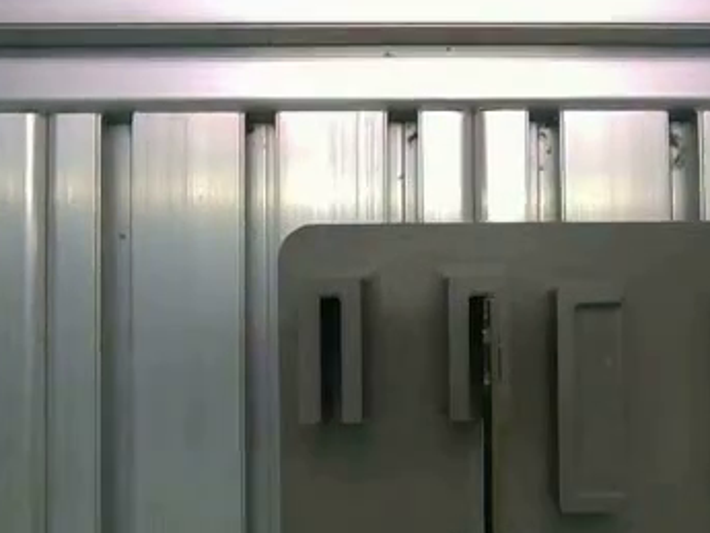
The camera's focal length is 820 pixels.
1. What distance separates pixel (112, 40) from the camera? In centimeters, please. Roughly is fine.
24
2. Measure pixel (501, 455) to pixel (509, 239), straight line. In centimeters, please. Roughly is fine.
6
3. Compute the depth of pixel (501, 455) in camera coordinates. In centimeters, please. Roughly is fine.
21
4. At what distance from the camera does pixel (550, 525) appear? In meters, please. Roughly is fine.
0.21
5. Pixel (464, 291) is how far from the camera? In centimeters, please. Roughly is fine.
20
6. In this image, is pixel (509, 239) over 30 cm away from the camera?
no
